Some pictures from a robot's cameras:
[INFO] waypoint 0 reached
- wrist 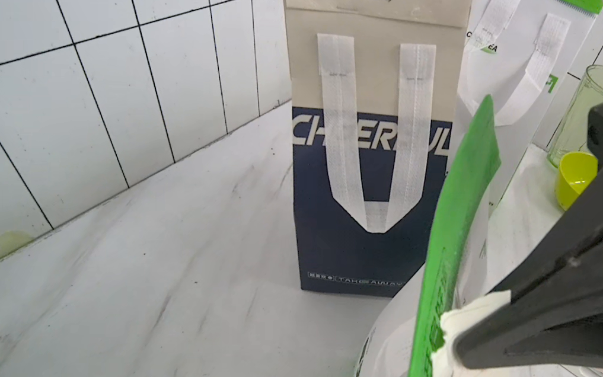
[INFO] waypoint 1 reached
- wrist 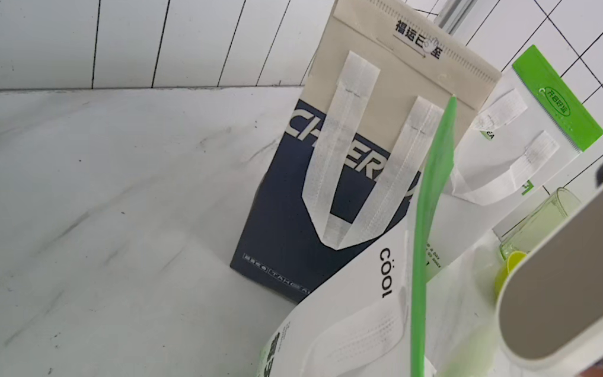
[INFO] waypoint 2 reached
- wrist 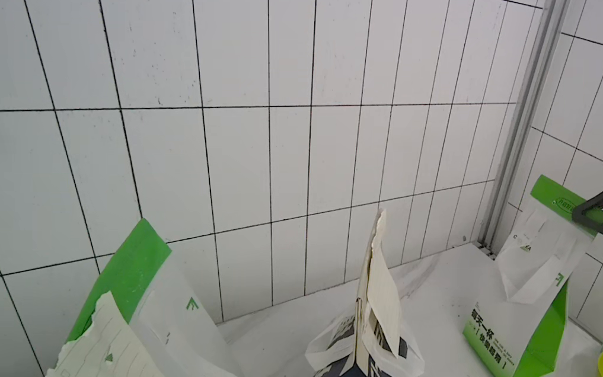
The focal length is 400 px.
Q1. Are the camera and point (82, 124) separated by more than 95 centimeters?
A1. no

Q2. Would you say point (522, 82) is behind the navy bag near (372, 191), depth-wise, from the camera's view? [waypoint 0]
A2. yes

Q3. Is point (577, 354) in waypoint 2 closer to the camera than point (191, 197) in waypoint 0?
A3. no

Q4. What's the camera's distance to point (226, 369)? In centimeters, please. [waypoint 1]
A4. ~34.6 centimeters

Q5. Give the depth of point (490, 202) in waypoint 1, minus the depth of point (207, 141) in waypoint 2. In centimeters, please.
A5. -14.0 centimeters

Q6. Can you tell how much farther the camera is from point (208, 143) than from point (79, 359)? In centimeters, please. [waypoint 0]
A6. ~21.2 centimeters

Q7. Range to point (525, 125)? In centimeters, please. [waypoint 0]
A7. ~37.7 centimeters

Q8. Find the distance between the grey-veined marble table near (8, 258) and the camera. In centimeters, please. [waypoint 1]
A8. ~34.4 centimeters

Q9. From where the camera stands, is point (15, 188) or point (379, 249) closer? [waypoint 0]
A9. point (379, 249)

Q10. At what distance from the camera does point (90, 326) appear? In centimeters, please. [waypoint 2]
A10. ~26.7 centimeters

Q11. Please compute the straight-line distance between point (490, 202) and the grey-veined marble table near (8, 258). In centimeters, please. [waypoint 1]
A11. ~40.9 centimeters

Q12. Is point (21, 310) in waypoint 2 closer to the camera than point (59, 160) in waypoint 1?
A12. no

